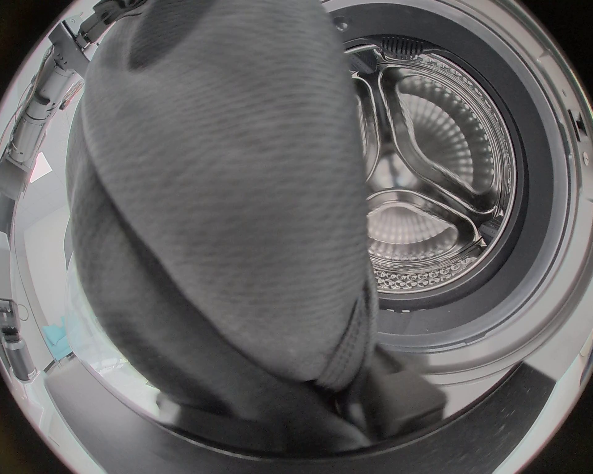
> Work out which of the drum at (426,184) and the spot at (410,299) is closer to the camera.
spot at (410,299)
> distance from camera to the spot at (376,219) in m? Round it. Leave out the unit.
0.38
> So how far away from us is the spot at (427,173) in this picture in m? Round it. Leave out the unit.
0.26
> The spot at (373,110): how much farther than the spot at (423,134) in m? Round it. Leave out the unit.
0.04
